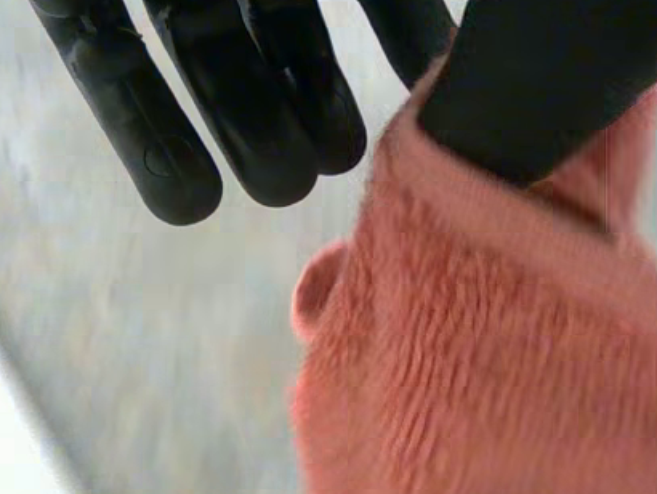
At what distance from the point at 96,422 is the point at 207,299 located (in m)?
0.142

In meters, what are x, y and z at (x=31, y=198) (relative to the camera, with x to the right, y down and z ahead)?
(-0.283, -0.047, 0.604)

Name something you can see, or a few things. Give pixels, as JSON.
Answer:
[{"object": "orange cloth", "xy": [540, 400]}]

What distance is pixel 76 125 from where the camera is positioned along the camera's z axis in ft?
1.998

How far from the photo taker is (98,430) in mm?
560

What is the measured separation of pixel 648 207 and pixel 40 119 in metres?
0.568

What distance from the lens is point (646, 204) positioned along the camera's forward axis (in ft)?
1.728

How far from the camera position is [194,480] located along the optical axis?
54.1 cm

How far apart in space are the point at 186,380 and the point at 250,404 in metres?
0.061

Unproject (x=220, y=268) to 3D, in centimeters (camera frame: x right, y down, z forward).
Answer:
(-9.6, 1.9, 56.8)

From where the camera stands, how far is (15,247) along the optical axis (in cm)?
59.8

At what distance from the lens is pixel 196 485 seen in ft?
1.772

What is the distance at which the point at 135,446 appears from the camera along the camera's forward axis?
0.553 metres

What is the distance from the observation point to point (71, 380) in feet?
1.870

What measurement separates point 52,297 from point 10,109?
194 mm
